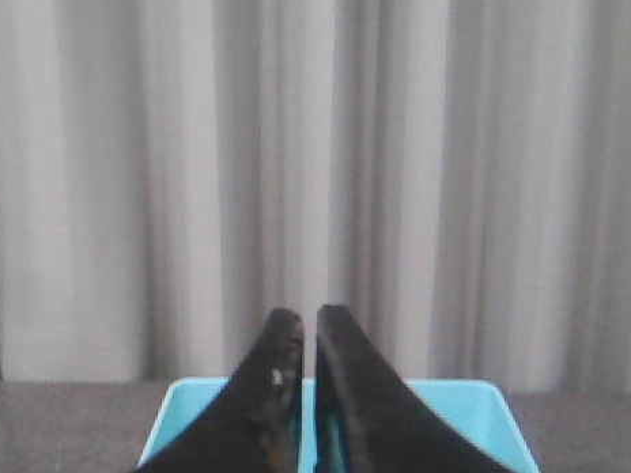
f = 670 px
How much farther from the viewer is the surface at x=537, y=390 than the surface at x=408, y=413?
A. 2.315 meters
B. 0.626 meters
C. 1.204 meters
B.

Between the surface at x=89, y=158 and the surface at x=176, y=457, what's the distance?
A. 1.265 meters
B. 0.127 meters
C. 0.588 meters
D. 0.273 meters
C.

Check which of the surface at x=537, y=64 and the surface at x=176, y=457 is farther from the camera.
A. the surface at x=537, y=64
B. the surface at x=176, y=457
A.

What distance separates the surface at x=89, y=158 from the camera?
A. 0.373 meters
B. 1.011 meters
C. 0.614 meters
C.

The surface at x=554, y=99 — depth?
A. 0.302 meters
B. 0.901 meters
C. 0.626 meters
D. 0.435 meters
C.

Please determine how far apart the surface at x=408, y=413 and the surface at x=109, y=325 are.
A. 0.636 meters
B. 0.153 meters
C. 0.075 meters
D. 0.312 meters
A.

